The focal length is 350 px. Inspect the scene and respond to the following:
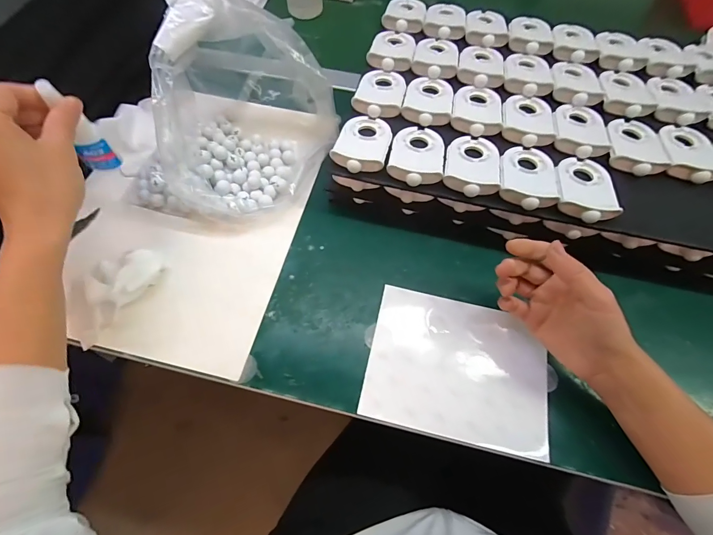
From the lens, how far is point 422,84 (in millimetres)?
451

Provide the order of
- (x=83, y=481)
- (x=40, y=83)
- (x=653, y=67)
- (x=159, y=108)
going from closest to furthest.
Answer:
(x=40, y=83) → (x=159, y=108) → (x=653, y=67) → (x=83, y=481)

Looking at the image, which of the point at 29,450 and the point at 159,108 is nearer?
the point at 29,450

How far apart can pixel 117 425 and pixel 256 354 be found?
1.066 m

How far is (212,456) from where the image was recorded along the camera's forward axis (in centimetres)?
123.9

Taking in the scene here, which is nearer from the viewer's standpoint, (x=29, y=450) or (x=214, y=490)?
(x=29, y=450)

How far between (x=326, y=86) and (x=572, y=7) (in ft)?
4.234

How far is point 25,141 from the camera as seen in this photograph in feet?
0.872

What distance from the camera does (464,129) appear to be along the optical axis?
1.359 feet

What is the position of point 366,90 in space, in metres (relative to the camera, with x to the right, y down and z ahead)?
(0.012, -0.220, 0.443)

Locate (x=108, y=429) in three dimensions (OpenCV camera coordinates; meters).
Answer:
(-0.766, 0.501, 1.067)

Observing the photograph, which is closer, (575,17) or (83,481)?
(83,481)

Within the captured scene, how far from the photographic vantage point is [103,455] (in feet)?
3.441

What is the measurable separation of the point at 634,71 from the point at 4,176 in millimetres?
712

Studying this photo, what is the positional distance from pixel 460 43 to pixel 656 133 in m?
0.279

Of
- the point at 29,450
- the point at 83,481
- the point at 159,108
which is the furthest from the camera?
the point at 83,481

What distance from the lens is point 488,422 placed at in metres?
0.316

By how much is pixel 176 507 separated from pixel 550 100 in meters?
1.496

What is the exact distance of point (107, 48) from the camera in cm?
44.8

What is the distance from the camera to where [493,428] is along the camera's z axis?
0.314 m

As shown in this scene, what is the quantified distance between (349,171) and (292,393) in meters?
0.235

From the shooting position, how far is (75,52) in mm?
407

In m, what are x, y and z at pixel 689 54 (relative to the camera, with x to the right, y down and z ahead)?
(0.484, -0.308, 0.517)
